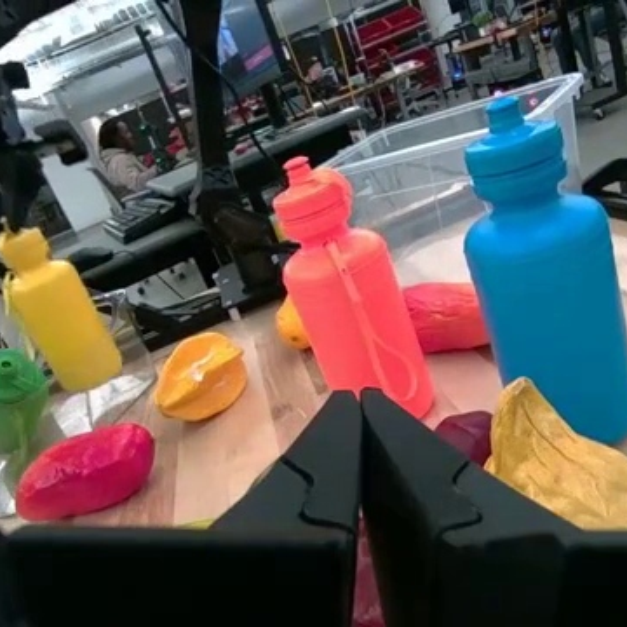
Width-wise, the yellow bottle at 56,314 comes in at 7.3cm.
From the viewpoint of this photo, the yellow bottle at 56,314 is 57.8cm away.
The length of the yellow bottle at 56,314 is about 17.7cm.
